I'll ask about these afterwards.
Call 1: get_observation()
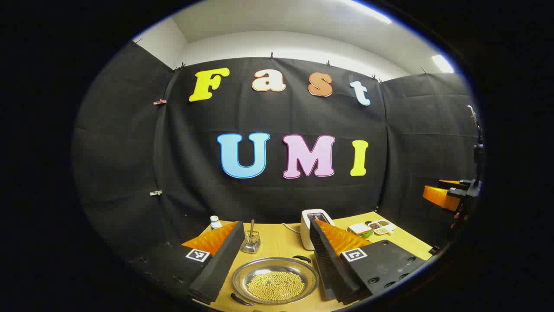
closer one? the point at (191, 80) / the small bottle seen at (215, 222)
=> small bottle seen at (215, 222)
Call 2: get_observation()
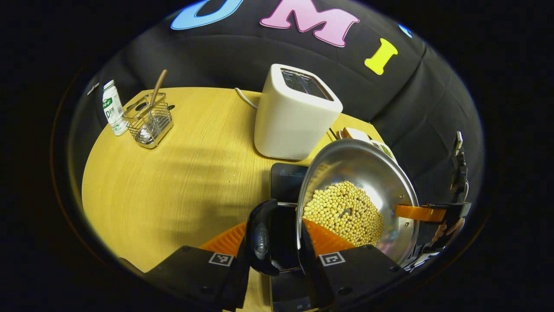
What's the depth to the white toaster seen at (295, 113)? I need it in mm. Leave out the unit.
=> 186
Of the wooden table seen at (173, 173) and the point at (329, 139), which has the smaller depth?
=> wooden table seen at (173, 173)
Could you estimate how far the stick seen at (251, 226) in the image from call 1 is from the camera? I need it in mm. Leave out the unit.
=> 581
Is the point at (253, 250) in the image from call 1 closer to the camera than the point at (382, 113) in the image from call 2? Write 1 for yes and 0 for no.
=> 1
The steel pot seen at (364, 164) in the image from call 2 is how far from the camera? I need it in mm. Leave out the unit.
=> 222
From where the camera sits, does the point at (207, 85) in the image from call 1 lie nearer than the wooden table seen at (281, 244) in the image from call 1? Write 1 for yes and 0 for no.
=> 0
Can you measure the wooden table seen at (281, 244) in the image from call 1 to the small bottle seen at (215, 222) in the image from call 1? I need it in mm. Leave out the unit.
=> 346
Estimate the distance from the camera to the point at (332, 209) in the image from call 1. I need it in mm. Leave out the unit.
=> 912
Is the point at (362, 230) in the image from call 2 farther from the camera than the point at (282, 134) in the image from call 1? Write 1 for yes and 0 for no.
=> 0
